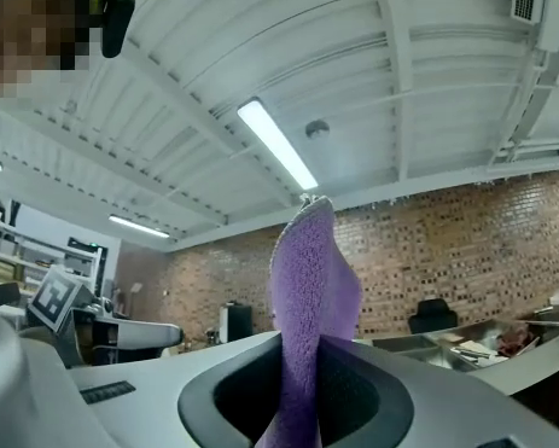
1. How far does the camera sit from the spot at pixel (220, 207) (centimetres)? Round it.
549 centimetres.
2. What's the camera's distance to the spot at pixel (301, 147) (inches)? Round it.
135 inches.
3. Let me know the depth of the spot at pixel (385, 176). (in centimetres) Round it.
383 centimetres.
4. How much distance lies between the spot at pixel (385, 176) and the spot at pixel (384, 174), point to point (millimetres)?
68 millimetres.
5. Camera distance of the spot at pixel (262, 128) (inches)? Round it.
91 inches.
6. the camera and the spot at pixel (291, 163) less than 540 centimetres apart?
Yes.
